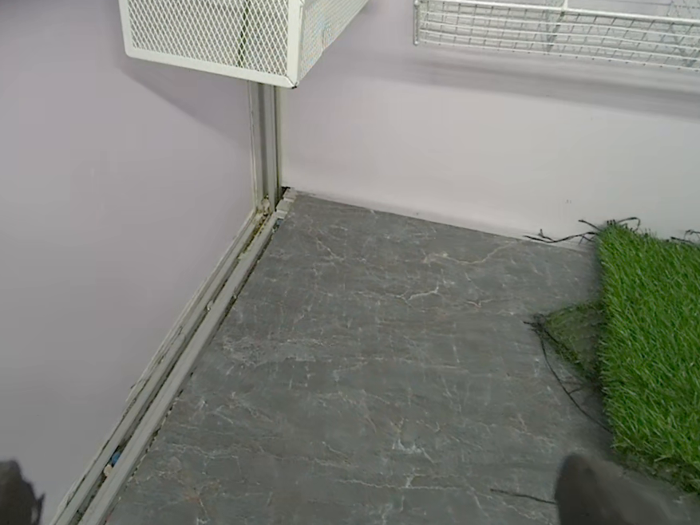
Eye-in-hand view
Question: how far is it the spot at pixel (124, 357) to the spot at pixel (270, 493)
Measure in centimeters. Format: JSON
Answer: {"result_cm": 19.6}

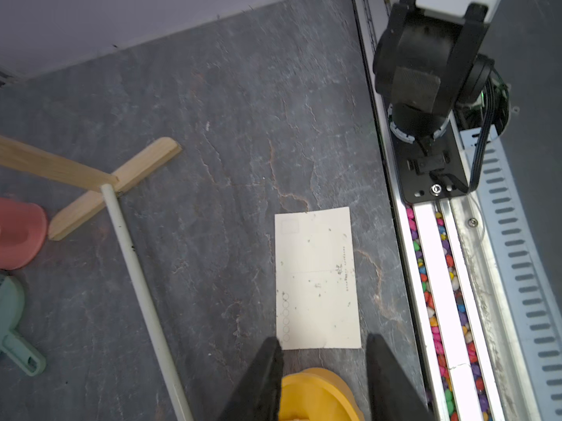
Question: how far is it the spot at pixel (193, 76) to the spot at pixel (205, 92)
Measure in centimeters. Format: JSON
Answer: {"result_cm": 3.9}

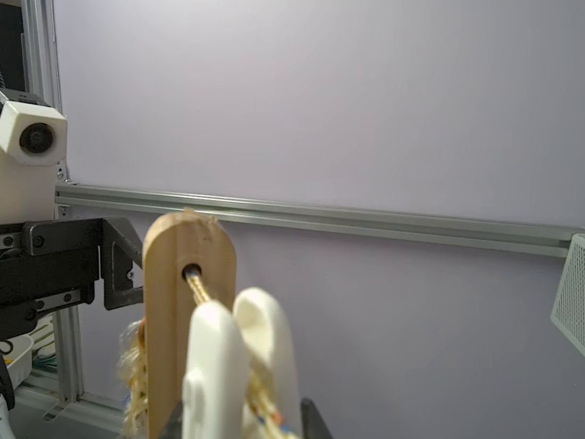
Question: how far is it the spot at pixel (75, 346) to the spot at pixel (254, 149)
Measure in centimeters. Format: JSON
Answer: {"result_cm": 49.2}

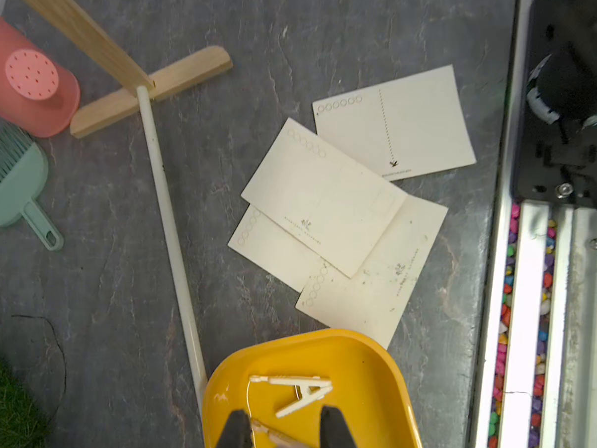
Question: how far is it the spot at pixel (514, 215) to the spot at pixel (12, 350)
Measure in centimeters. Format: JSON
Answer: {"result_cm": 57.1}

